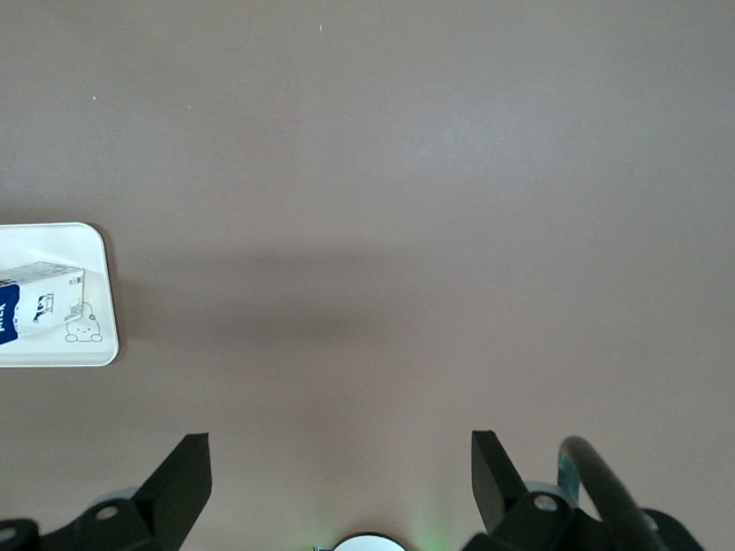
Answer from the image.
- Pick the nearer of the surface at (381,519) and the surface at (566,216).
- the surface at (566,216)
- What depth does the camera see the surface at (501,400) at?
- approximately 0.649 m
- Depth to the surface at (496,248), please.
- approximately 0.608 m
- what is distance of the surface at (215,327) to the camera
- approximately 0.659 m
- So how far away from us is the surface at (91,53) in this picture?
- approximately 0.596 m
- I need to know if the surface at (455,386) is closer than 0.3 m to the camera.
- no
